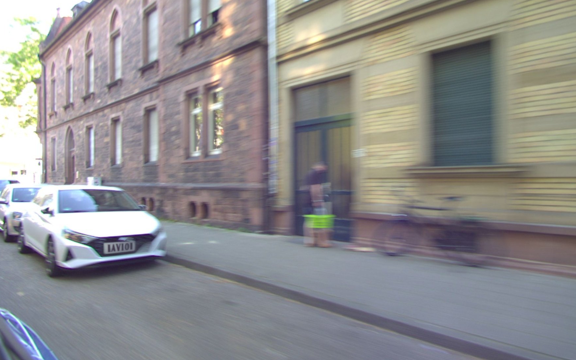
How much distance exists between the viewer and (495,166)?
15.7ft

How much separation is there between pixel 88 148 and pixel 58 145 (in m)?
4.74

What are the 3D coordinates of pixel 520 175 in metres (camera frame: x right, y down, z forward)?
(3.36, -0.06, 4.74)

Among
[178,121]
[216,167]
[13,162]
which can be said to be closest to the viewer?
[216,167]

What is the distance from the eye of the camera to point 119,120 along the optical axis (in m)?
14.2

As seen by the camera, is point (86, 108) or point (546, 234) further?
point (86, 108)

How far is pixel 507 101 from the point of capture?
15.8 feet

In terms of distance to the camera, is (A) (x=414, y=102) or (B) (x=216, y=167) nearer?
(A) (x=414, y=102)

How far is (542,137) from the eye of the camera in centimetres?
454

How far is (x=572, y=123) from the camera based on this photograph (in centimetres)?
435

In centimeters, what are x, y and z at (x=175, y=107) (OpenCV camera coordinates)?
(-363, -226, 1052)

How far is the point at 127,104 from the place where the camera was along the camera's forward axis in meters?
13.5

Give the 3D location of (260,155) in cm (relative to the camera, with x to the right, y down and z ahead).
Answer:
(-68, -58, 796)

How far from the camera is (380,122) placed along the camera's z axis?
6.10 meters

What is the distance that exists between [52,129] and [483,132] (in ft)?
78.4

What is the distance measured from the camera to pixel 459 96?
5392 millimetres

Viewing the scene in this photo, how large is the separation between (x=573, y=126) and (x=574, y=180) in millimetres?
687

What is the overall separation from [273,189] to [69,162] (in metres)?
17.0

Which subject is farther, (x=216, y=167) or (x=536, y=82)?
(x=216, y=167)

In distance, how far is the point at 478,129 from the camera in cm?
520

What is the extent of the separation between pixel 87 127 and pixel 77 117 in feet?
5.81

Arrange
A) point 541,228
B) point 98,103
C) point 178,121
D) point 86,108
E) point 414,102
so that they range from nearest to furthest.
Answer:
point 541,228
point 414,102
point 178,121
point 98,103
point 86,108

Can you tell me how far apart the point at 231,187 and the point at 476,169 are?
18.3 feet
